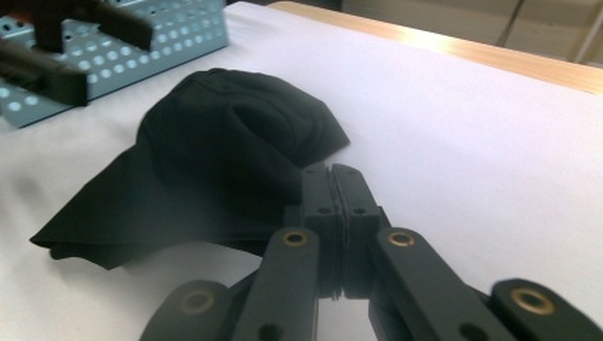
### Guess how far the point at (27,162) is from the lens.
I'd say 11.0 in.

### If I'm looking through this camera, how far away is the bench located at (461,128)?
About 10.0 in.

### The cloth located at (215,162) and the basket located at (175,41): which is further from the camera?
The more distant is the basket.

### In this picture, how far from the camera is the point at (115,139)?
It's 11.5 in away.

### In terms of depth, which comes first from the camera: the point at (401,23) or the point at (462,80)?
Closer: the point at (462,80)

### Depth order question: does the point at (479,226) come after the point at (26,90) going away from the camera? Return a boolean.
True

### Find the distance between the point at (137,250) and the camera.
Around 7.1 in.

